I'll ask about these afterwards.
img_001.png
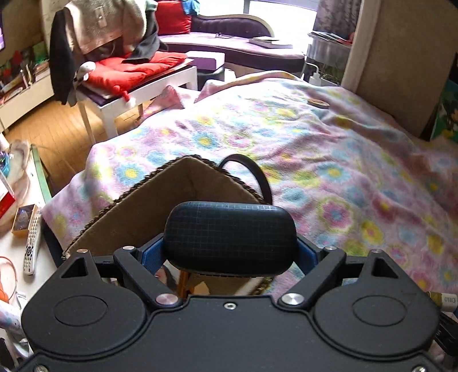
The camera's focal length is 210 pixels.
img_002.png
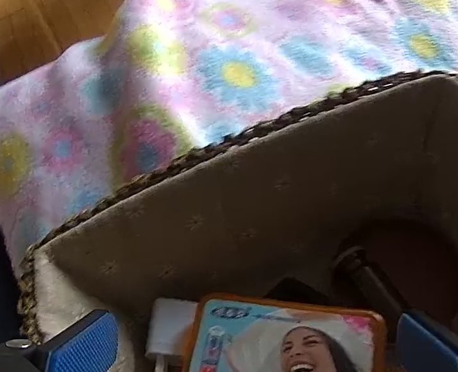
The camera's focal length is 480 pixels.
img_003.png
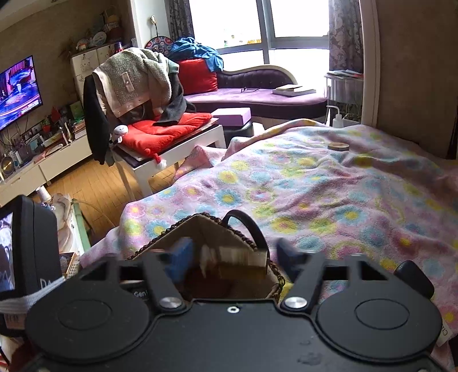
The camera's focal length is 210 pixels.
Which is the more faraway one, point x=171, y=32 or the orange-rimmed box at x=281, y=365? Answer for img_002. Point x=171, y=32, by depth.
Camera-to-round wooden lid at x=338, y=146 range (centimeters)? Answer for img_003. About 61.9 cm from the camera.
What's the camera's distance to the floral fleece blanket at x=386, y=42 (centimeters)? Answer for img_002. 41.2 cm or so.
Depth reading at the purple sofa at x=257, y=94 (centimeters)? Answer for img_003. 141.4 cm, roughly.
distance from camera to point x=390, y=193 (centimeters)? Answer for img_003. I'd say 40.8 cm.
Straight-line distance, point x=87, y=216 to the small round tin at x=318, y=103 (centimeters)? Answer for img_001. Close to 68.2 cm.
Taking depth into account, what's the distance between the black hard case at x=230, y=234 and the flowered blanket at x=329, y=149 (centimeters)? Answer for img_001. Close to 42.4 cm.
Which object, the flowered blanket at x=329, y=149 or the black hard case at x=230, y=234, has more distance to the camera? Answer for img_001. The flowered blanket is deeper.
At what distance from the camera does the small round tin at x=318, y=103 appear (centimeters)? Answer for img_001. Close to 59.7 cm.
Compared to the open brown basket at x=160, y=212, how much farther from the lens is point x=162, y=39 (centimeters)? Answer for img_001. Point x=162, y=39 is farther by 101.4 cm.
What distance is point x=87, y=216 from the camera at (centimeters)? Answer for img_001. Point x=87, y=216 sits about 33.3 cm away.
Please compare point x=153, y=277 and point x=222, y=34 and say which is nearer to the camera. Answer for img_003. Point x=153, y=277, it seems.
